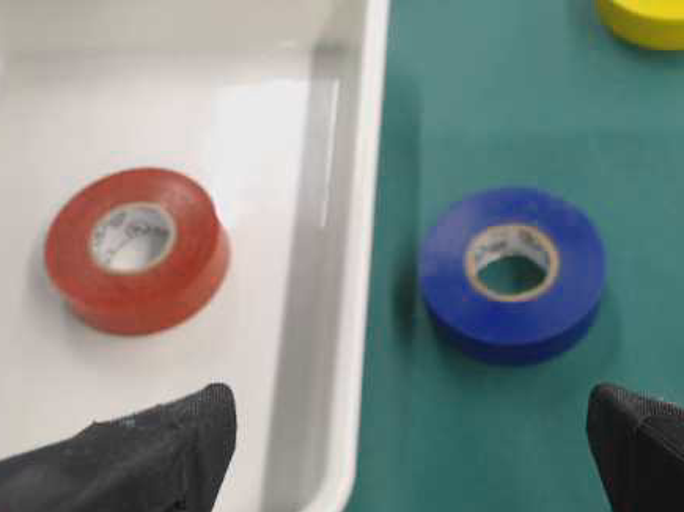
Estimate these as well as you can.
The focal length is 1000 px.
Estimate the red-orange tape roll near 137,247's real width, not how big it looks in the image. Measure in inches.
2.8 inches.
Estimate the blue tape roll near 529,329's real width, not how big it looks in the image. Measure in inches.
2.9 inches.
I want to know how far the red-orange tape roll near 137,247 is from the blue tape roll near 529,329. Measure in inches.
6.9 inches.
